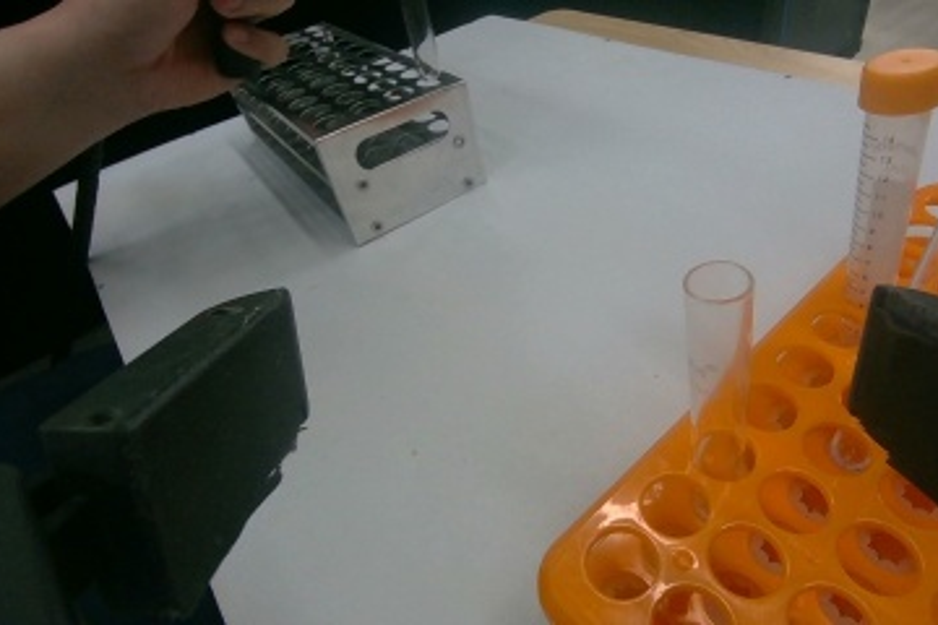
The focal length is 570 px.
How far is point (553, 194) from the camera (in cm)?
37.7
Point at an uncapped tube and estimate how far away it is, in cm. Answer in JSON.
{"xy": [717, 352], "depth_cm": 13.0}
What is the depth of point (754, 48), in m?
0.558
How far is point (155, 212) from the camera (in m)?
0.443
